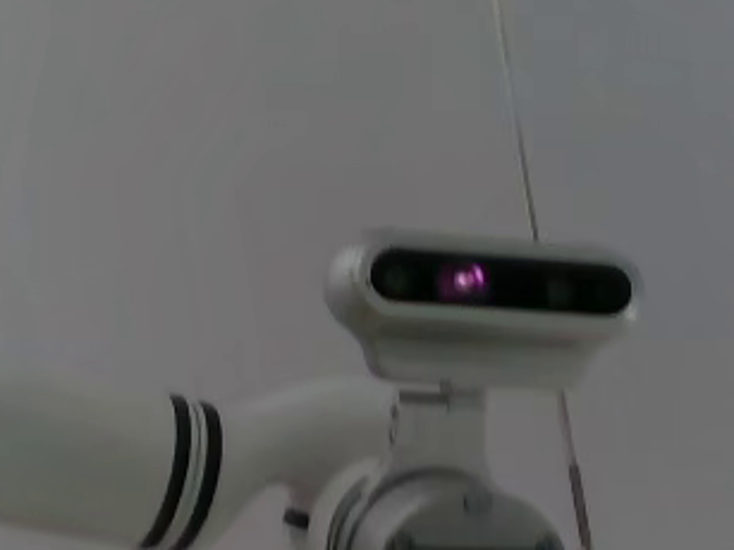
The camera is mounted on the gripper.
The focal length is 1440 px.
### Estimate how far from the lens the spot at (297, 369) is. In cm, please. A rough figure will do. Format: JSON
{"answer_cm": 72}

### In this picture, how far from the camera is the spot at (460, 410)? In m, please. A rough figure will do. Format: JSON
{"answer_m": 0.50}

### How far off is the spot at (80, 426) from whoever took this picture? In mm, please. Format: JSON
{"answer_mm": 478}

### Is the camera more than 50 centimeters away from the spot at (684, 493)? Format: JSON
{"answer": true}

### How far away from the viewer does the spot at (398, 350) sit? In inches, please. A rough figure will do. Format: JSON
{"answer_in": 19}

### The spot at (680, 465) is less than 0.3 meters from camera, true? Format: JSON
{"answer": false}

